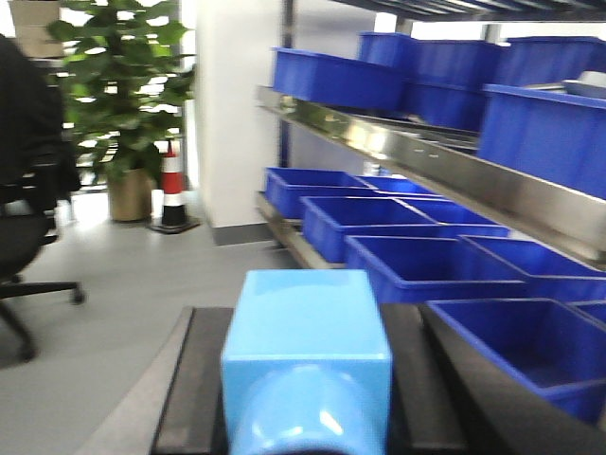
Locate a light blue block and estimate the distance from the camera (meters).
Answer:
(306, 337), 0.087 meters

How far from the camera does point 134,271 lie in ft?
7.765

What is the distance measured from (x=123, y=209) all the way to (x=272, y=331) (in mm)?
2902

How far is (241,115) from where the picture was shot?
2383 millimetres

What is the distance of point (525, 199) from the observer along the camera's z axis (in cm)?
84.4

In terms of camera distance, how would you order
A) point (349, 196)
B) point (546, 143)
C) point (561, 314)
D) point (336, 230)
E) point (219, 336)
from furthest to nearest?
point (349, 196) > point (336, 230) > point (561, 314) > point (546, 143) > point (219, 336)

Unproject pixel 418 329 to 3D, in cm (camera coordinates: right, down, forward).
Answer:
(2.6, 2.6, 10.4)

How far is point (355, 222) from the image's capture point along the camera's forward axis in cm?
199.3

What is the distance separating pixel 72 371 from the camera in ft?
5.564

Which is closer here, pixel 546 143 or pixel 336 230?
pixel 546 143

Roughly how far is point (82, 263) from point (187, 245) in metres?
0.533

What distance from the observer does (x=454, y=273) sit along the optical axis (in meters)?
1.626

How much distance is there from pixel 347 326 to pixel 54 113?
2.159 meters

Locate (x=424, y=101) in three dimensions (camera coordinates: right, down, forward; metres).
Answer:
(0.473, -0.428, 1.834)

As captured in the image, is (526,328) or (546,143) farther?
(526,328)

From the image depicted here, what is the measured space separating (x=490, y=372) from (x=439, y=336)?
13 millimetres

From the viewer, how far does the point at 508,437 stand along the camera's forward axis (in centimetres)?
6.9

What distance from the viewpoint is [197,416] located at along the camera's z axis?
80mm
